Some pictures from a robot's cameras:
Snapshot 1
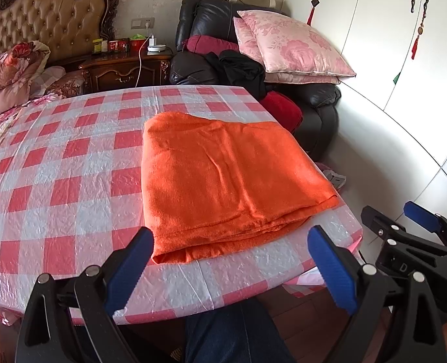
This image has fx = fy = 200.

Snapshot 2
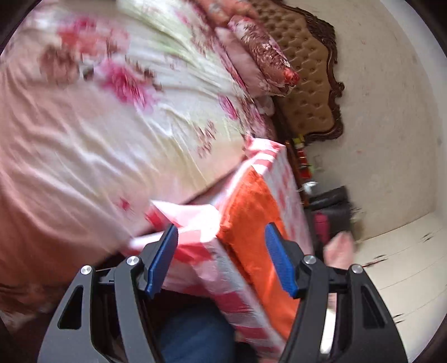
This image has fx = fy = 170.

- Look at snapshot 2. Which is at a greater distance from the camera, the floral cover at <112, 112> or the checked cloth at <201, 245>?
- the floral cover
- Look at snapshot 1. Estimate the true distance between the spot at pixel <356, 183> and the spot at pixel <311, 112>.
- That's roughly 0.461 metres.
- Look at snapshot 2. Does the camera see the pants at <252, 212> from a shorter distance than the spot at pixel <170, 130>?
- Yes.
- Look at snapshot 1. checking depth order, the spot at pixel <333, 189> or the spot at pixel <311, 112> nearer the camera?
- It looks like the spot at pixel <333, 189> is nearer.
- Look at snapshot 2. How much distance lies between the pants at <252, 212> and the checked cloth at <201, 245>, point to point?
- The distance is about 0.097 metres.
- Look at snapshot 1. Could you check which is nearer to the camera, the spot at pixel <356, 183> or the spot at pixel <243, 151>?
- I'd say the spot at pixel <243, 151>.
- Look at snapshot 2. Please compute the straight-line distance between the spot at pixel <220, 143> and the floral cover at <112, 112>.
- About 0.337 metres apart.
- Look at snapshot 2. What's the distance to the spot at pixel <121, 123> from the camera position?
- The camera is 0.229 metres from the spot at pixel <121, 123>.
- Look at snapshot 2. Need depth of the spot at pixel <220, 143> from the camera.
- Roughly 0.506 metres from the viewpoint.
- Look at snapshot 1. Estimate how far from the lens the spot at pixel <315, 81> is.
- The camera is 0.870 metres from the spot at pixel <315, 81>.
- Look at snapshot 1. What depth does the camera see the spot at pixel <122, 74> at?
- Looks like 0.923 metres.
